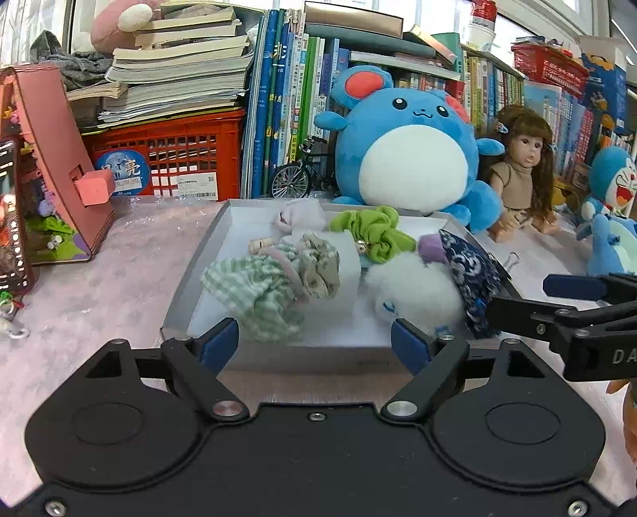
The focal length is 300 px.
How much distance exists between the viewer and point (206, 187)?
0.40 metres

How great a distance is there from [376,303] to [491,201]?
281 mm

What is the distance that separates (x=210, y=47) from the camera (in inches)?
11.61

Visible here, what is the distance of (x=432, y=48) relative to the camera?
1.243ft

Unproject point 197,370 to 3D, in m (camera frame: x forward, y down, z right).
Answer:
(0.074, 0.034, -0.033)

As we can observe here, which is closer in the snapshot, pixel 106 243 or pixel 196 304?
pixel 196 304

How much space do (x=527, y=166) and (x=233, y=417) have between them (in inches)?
21.33

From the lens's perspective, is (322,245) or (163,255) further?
(163,255)

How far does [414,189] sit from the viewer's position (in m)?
0.35

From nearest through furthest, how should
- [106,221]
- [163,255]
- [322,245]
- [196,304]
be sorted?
[322,245], [196,304], [163,255], [106,221]

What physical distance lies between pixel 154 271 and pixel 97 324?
0.09m

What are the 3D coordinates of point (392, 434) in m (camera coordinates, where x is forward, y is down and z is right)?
(0.051, 0.038, 0.016)

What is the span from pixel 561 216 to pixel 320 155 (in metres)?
0.58

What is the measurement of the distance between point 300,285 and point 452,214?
280 mm

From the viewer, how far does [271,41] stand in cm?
32.7

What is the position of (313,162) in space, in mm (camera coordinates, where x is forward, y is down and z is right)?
(443, -135, -5)

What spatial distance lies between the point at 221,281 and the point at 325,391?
99 millimetres

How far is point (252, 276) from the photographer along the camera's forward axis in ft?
0.59

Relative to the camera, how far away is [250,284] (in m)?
0.17

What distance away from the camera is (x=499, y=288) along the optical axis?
224 millimetres

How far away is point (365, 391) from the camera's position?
0.18 meters

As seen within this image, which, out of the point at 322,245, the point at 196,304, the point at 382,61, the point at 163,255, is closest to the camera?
the point at 322,245

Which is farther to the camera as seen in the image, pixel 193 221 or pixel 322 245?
pixel 193 221
